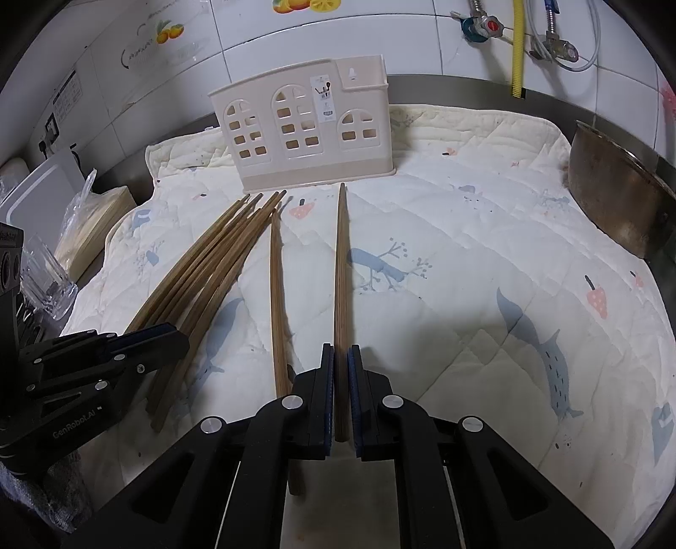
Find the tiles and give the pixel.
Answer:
(381,37)

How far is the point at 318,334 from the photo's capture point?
0.484 ft

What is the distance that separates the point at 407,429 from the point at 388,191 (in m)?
0.23

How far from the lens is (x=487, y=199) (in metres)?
0.21

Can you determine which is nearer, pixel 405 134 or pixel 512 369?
pixel 512 369

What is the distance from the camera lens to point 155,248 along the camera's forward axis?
0.26 meters

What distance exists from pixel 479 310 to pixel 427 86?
0.33m

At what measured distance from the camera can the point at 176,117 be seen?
0.34 m

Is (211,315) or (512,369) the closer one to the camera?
(512,369)

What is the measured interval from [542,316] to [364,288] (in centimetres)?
11.9

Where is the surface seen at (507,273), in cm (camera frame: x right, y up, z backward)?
(11.7, 0.9, -15.1)

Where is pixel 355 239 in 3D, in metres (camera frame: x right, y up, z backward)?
(0.014, 0.037, -0.200)

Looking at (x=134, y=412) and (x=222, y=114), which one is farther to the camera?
(x=222, y=114)

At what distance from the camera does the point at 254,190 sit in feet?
0.97

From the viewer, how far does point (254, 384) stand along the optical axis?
13.1 cm

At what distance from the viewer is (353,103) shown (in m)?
0.21

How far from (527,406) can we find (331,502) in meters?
0.10

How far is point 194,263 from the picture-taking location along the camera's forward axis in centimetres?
21.4
